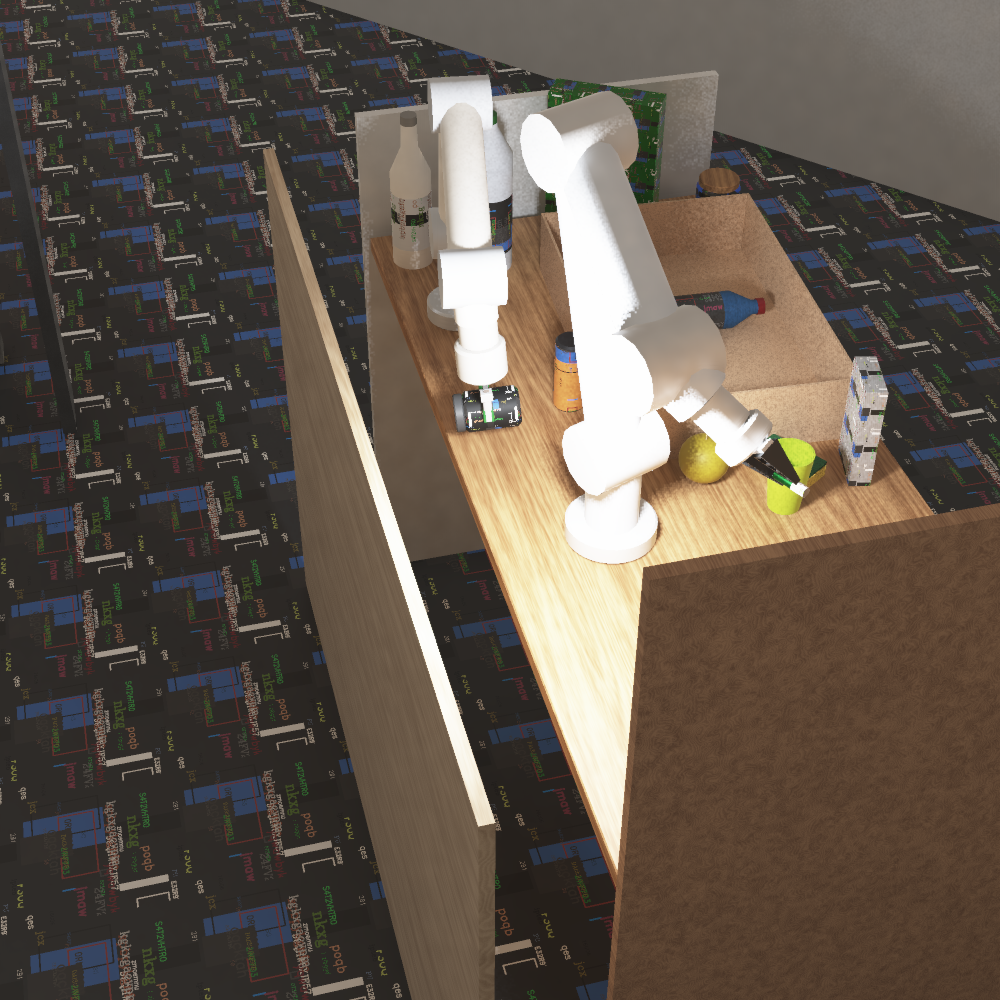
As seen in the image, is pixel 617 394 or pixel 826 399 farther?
pixel 826 399

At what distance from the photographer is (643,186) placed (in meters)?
3.045

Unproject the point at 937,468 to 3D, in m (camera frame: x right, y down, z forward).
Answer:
(1.084, -0.078, 4.043)

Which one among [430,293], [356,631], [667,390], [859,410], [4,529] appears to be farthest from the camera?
[4,529]

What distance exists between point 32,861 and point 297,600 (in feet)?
2.768

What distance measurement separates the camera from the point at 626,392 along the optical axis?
6.676 ft

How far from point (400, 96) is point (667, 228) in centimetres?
268.8

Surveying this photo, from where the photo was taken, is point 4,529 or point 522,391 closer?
point 522,391

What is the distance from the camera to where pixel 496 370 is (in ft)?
8.325

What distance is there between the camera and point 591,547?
96.47 inches

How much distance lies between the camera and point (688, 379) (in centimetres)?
201.0

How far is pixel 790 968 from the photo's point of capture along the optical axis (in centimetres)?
219.9

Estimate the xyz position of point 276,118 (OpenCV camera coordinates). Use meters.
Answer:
(-0.742, -1.267, 5.421)

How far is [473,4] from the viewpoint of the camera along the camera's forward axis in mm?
5679

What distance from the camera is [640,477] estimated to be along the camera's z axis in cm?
242.2

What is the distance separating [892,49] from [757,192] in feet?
1.884

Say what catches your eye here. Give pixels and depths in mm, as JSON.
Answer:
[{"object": "box", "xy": [862, 421], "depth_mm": 2522}, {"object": "jar", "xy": [474, 410], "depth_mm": 2586}]

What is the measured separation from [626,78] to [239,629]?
106.73 inches
